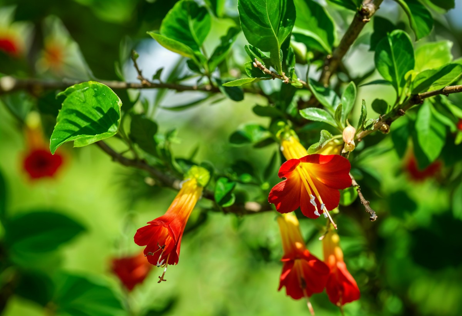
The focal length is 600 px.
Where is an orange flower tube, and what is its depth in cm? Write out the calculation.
Pixel: (171, 222)
Edges: (149, 262), (202, 168)
Size in the image = sqrt((202 - 149)^2 + (262 - 168)^2) = 108 px
Actual size ≈ 4.2 cm
Distance from the camera = focal length * actual size / size in the image = 600 * 4.2 / 108 = 23.3 cm
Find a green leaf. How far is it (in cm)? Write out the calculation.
Pixel: (39, 231)
Edges: (5, 235), (83, 226)
Size in the image = sqrt((83 - 5)^2 + (235 - 226)^2) = 79 px
Actual size ≈ 4.7 cm
Distance from the camera = focal length * actual size / size in the image = 600 * 4.7 / 79 = 35.7 cm
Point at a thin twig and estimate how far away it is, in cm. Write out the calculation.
Pixel: (176, 182)
Edges: (96, 143), (272, 210)
Size in the image = sqrt((272 - 96)^2 + (210 - 143)^2) = 188 px
Actual size ≈ 8.5 cm
Distance from the camera = focal length * actual size / size in the image = 600 * 8.5 / 188 = 27.1 cm
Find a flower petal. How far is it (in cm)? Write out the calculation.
Pixel: (329, 170)
Edges: (302, 157), (350, 180)
Size in the image = sqrt((350 - 302)^2 + (180 - 157)^2) = 53 px
Actual size ≈ 1.9 cm
Distance from the camera = focal length * actual size / size in the image = 600 * 1.9 / 53 = 21.5 cm
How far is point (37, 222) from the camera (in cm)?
36.3
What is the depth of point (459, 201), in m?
0.351
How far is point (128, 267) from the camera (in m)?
0.416
